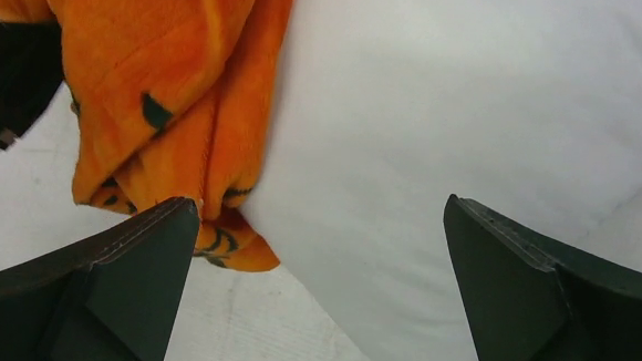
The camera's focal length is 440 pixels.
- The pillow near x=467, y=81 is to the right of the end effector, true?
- Yes.
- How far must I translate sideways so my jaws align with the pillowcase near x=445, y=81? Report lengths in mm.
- Around 63 mm to the right.
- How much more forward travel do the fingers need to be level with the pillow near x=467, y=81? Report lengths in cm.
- 7.7 cm in the pointing direction.
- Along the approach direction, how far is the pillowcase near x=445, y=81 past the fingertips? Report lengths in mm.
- Approximately 78 mm.
